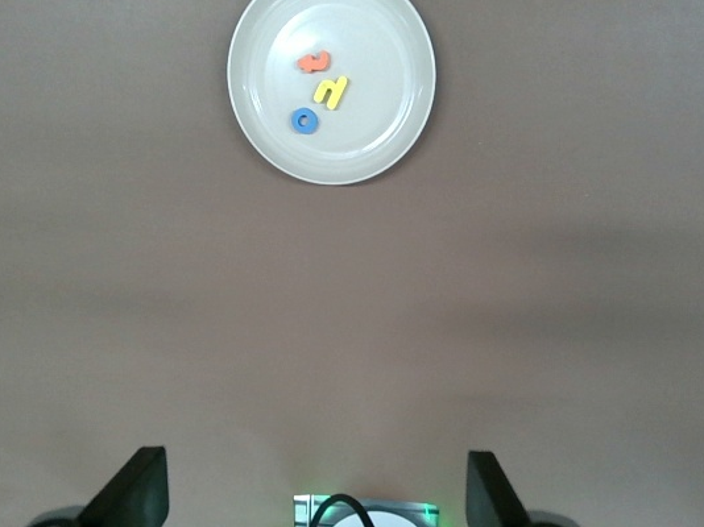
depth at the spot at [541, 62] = 49.2 centimetres
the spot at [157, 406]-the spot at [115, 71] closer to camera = the spot at [115, 71]
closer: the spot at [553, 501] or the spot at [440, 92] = the spot at [440, 92]
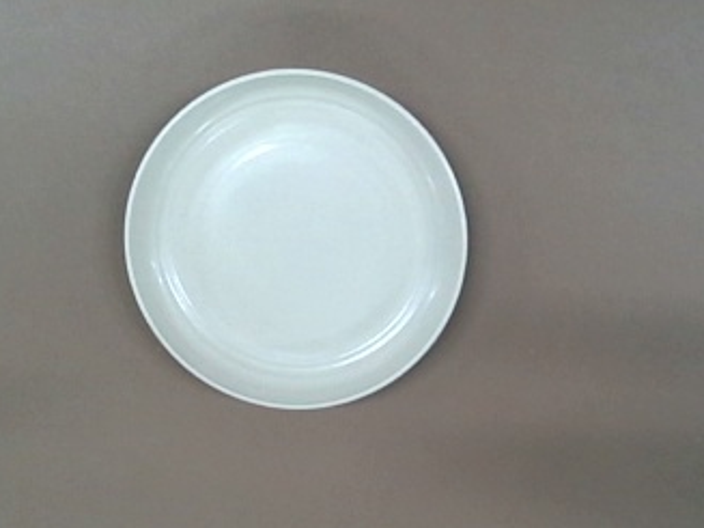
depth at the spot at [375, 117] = 48.0 centimetres
